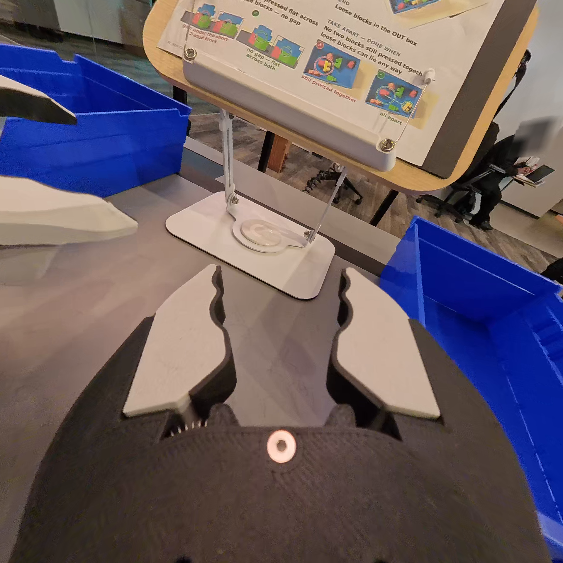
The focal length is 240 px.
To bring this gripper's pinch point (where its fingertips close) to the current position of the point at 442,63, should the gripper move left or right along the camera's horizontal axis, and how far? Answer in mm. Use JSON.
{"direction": "right", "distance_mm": 149}

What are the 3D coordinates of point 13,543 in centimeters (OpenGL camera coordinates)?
(-13.1, -12.8, -11.5)

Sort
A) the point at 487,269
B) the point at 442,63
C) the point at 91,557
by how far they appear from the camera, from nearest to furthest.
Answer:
the point at 91,557 < the point at 442,63 < the point at 487,269

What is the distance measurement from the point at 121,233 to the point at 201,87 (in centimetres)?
19.2

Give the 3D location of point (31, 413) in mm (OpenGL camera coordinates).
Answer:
(-158, -83, -150)

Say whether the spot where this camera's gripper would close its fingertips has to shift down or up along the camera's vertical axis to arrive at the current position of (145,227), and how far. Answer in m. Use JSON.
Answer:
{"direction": "up", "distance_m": 0.061}

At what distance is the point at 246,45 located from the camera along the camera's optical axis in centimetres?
22.4

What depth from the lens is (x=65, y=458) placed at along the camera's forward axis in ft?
0.168

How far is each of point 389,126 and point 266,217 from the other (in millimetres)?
223

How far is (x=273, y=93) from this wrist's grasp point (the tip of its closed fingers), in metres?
0.164

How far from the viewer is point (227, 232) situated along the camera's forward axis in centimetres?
33.9

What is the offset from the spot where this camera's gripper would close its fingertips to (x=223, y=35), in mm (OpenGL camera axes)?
(-56, 227, -80)

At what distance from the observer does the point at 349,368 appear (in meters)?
0.071

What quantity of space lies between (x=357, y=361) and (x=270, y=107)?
0.230 m

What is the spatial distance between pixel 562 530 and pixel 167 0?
1.731ft

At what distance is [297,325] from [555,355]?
0.300 metres

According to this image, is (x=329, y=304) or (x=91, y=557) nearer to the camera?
(x=91, y=557)

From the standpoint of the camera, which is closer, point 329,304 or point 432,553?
point 432,553

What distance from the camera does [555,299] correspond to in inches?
12.06

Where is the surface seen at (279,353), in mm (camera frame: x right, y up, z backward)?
(-2, -71, -233)

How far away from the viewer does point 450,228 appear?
3218 mm

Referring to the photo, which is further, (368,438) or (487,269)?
(487,269)

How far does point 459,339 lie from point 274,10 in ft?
1.437

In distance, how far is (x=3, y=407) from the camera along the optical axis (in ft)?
0.483

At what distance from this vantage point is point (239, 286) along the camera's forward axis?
27.8 cm

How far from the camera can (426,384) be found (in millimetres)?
67

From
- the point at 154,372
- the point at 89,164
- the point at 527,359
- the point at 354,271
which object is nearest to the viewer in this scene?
the point at 154,372
